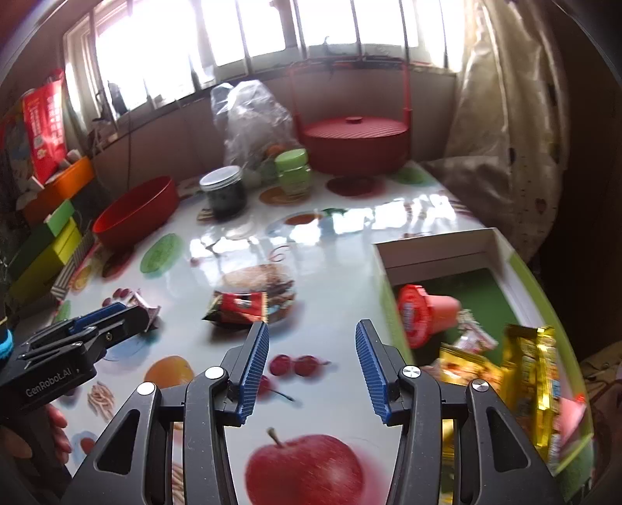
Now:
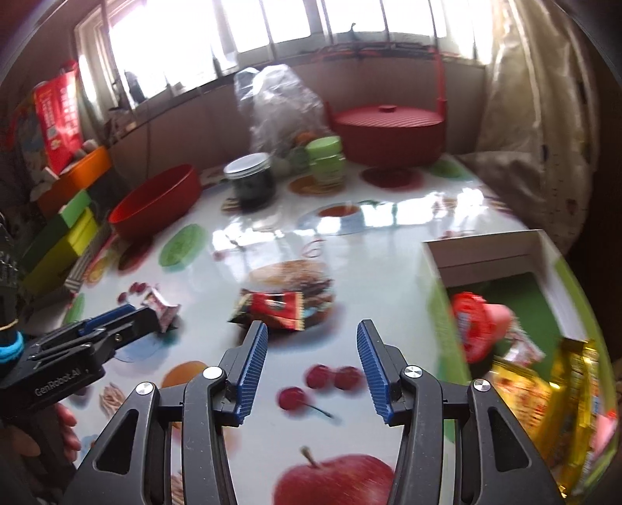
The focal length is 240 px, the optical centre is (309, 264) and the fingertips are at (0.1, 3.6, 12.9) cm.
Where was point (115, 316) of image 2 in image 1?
[105, 314]
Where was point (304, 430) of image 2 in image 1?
[269, 412]
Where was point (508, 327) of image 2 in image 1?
[458, 317]
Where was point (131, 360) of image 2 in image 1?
[116, 359]
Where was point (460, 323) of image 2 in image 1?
[405, 312]
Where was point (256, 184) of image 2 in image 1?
[229, 195]
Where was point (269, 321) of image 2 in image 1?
[238, 317]
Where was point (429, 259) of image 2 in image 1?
[378, 259]
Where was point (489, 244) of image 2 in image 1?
[442, 244]
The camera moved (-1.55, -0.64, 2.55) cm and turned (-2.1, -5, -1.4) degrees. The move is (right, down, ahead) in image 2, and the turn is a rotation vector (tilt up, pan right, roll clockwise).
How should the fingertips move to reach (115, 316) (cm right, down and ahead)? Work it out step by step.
Same point in image 1: (105, 314)
Lens distortion: too large to triangulate
Depth by eye ≈ 15.2 cm
Right of the camera ≈ -16.7 cm
Down from the camera ≈ 4.5 cm
Offset = (right, down, depth) − fingertips = (-16.7, 4.5, 15.2) − (0.1, 3.6, 12.9) = (-16.8, 0.9, 2.3) cm
Between the fingers? no
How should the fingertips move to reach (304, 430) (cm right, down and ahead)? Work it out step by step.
Same point in image 1: (269, 412)
Lens distortion: too large to triangulate
Depth by eye ≈ 13.3 cm
Right of the camera ≈ -0.4 cm
Down from the camera ≈ 11.1 cm
Offset = (right, down, depth) − fingertips = (-0.4, 11.1, 13.3) − (0.1, 3.6, 12.9) = (-0.5, 7.5, 0.4) cm
Between the fingers? no
